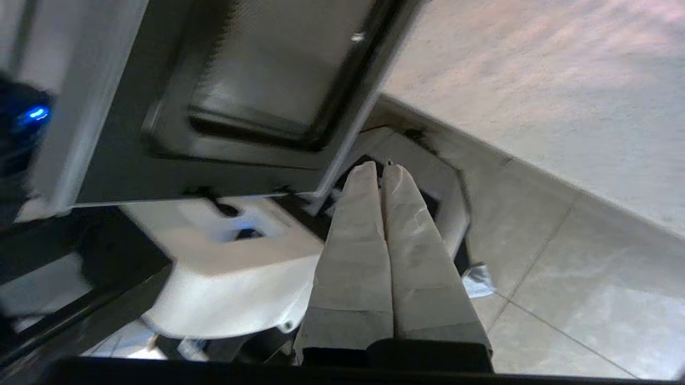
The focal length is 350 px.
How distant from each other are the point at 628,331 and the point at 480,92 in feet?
3.622

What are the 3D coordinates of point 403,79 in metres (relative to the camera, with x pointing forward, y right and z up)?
(0.374, 0.064, 0.125)

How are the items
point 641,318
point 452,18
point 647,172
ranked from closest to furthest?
point 647,172
point 452,18
point 641,318

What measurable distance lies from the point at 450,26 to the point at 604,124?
6.78 inches

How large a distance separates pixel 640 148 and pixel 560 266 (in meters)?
0.936

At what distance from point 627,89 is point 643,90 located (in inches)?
0.45

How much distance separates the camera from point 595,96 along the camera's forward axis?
0.310 meters

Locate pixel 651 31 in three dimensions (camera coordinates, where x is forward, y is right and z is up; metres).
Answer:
(0.293, 0.263, 0.140)

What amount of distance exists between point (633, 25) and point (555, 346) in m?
1.109

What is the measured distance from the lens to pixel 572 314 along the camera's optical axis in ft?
3.526

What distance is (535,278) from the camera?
111.9cm

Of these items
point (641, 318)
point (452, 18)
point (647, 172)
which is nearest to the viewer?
point (647, 172)

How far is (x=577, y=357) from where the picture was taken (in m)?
1.074

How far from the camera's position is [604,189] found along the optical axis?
310mm

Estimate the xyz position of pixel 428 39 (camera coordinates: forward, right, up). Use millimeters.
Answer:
(362, 89, 163)

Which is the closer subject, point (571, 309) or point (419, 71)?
point (419, 71)

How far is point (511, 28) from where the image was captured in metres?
0.332

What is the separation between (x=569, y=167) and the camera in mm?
319

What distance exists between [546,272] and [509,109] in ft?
3.183

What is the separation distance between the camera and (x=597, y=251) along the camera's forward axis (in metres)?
1.048

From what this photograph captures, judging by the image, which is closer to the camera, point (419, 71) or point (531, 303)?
point (419, 71)

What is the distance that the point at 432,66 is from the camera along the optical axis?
0.361 metres
